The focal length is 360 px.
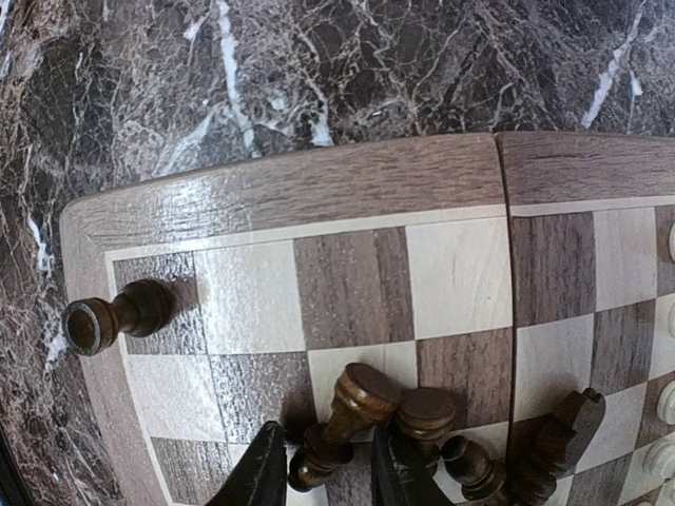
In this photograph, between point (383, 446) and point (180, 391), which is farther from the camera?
point (180, 391)

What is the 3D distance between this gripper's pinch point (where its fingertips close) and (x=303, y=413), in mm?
10

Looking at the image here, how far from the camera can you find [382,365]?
9.5cm

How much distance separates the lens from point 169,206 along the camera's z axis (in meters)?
0.098

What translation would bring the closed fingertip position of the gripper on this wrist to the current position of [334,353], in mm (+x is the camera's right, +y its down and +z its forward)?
(2, -25, 2)

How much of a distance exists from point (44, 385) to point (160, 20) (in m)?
0.181

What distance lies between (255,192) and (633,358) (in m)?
0.133

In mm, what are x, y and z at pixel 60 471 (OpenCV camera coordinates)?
(-151, 123, 139)

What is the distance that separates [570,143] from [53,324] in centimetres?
21.4

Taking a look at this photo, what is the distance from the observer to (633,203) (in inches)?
3.36

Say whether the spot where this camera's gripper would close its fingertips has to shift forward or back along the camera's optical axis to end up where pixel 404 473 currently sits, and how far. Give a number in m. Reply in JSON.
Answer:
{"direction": "back", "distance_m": 0.028}

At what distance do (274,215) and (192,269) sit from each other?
0.029m

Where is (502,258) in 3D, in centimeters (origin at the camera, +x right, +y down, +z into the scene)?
(4.7, 0.1, 9.0)

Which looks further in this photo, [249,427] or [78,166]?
[78,166]

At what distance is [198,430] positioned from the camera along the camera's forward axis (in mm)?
102

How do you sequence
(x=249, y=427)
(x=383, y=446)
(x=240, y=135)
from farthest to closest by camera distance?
(x=240, y=135), (x=249, y=427), (x=383, y=446)

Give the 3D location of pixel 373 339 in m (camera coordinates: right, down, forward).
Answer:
(0.012, 0.023, 0.095)

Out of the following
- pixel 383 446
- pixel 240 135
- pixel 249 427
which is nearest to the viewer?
pixel 383 446

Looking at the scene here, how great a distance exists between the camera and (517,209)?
8.9 centimetres

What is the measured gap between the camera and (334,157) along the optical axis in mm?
93

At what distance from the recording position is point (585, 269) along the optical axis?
8.8cm

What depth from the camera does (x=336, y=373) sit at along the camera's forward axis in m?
0.096

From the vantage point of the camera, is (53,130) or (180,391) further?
(53,130)

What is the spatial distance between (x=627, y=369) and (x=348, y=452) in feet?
0.316

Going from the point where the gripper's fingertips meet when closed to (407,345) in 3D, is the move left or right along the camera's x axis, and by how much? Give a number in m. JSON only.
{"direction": "right", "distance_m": 0.021}

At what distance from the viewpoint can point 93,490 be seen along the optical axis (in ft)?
0.452

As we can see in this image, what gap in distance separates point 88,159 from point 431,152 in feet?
0.440
